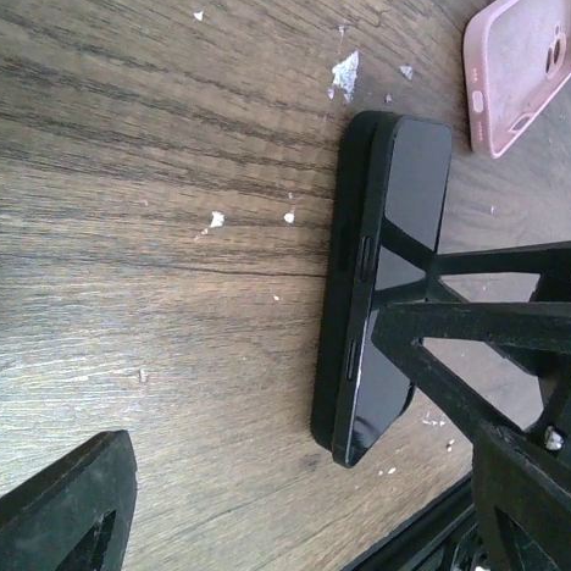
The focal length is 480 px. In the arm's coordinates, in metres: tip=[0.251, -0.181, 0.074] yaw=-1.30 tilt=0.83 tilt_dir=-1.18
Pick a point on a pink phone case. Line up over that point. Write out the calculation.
Pink phone case: at (524, 40)
Where the gripper would land: (129, 349)
Offset right in the image ≈ 0.266 m
Offset up in the image ≈ 0.103 m
Image right, in the arm's axes = (cos(yaw), sin(yaw)) = (cos(-1.30), sin(-1.30)) = (0.267, -0.964)
Image up, in the arm's axes = (-sin(yaw), cos(yaw)) = (0.964, 0.267)
Move = offset right × image right + offset up × image up = 0.266 × (0.267, -0.964) + 0.103 × (0.964, 0.267) = (0.170, -0.229) m
New position = tip + move = (0.251, -0.181) + (0.170, -0.229) = (0.421, -0.410) m
Length of the move = √(0.170² + (-0.229)²) = 0.285 m
Lined up before the move (within 0.02 m)? 0.285 ≥ 0.02, so no
